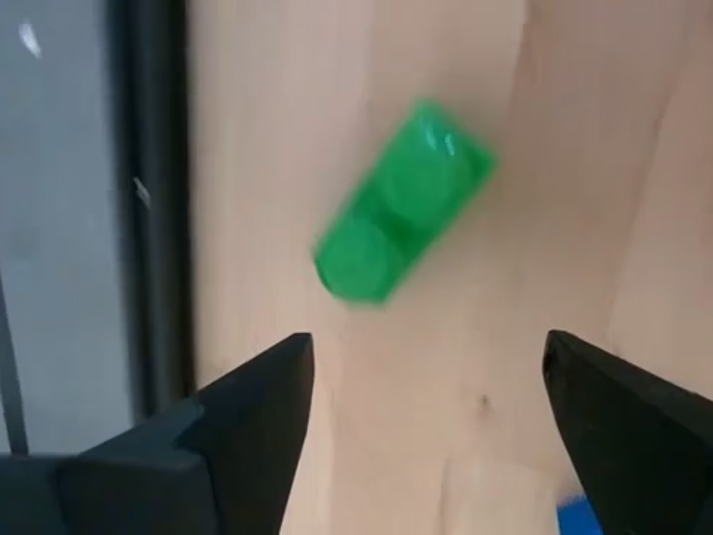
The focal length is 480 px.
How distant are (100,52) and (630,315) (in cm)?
20.9

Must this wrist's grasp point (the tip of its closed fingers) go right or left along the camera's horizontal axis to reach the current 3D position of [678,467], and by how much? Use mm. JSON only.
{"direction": "right", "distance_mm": 25}

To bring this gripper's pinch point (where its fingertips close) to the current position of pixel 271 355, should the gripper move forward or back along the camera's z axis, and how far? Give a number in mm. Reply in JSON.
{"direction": "back", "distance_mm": 18}

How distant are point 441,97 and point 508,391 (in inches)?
4.43

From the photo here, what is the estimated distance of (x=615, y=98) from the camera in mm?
143

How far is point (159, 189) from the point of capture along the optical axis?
0.599 ft

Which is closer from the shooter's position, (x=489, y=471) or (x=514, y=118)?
(x=514, y=118)

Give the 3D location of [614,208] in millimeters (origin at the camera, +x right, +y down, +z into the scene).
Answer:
(85, -19, 152)

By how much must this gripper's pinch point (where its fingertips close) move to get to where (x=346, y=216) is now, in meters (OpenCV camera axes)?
(-0.021, -0.035, 0.034)

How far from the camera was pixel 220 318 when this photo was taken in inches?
8.29

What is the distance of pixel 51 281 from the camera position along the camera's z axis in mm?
228

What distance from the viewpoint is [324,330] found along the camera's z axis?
0.198 meters

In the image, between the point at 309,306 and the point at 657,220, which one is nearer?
the point at 657,220

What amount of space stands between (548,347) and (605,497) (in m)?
0.033

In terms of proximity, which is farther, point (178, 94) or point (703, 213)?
point (178, 94)

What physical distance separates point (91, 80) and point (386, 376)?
0.161m

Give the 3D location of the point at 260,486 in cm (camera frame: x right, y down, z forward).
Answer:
(-1.4, 3.3, 7.2)

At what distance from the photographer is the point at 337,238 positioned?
5.72 inches

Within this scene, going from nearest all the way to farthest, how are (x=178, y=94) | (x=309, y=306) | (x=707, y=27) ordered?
1. (x=707, y=27)
2. (x=178, y=94)
3. (x=309, y=306)

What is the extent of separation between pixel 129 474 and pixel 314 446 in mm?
187

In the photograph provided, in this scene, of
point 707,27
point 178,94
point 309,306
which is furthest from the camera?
point 309,306

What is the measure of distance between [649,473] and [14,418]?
0.306 meters

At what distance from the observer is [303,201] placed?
183 millimetres

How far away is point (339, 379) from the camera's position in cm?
20.4

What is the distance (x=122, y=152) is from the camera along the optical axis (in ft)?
0.599

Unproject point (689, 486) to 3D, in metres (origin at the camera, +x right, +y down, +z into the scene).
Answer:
(0.044, 0.029, 0.059)

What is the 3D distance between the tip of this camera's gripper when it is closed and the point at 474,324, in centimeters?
7.6
